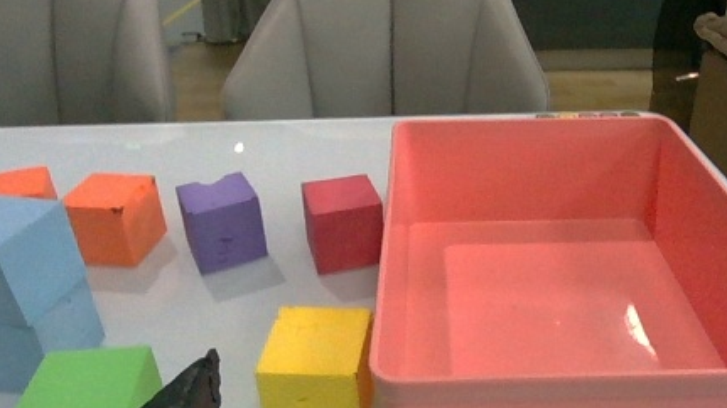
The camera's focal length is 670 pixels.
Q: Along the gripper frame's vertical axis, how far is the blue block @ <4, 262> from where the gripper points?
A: down by 150 mm
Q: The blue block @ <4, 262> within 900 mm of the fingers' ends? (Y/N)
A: Y
